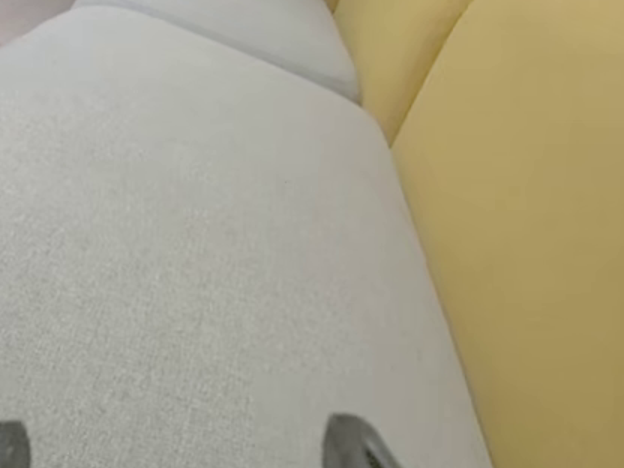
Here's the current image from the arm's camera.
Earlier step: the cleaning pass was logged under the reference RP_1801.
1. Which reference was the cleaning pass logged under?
The cleaning pass was logged under RP_1801.
2. From where the camera is, is the surface at 600,149 the more distant one compared to the surface at 530,155?
No
3. How far back from the lens is the grey cushion @ 105,234? Reply in plain English.
The camera is 53 cm from the grey cushion @ 105,234.
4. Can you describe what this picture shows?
It shows a close view of a sofa with pale grey fabric seat cushions and a yellow back, with the dark tips of a gripper at the bottom edge.
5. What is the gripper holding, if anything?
The gripper doesn't appear to be holding anything.
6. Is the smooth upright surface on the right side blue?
No, it's yellow.
